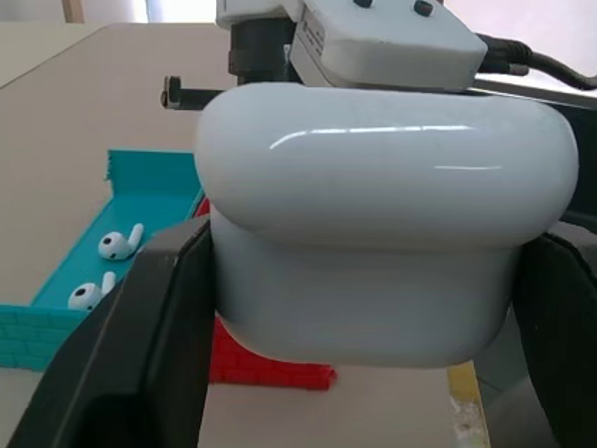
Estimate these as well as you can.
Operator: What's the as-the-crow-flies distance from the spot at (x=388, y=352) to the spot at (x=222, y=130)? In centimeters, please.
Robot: It's about 4.6 cm.
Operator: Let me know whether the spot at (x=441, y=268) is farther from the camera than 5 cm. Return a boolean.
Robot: True
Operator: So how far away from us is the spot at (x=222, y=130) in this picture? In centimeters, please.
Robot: Around 7.6 cm.
